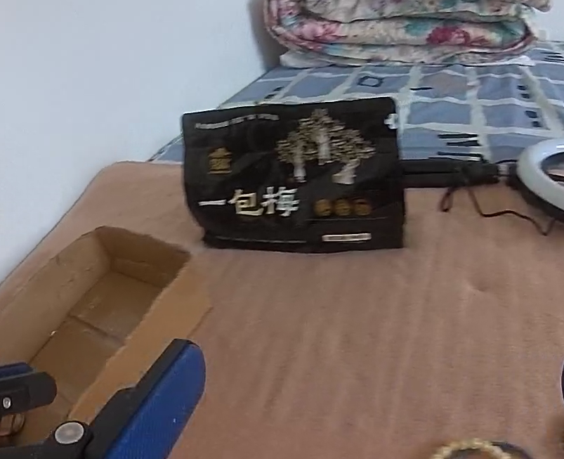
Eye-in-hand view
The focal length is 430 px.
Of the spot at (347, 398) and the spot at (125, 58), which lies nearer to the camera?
spot at (347, 398)
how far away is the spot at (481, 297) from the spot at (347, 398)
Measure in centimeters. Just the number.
15.4
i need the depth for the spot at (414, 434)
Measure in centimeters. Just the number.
26.5
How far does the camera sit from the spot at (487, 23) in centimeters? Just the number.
91.8
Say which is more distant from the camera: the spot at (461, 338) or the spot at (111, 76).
spot at (111, 76)
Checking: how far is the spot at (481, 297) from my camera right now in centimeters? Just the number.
35.2
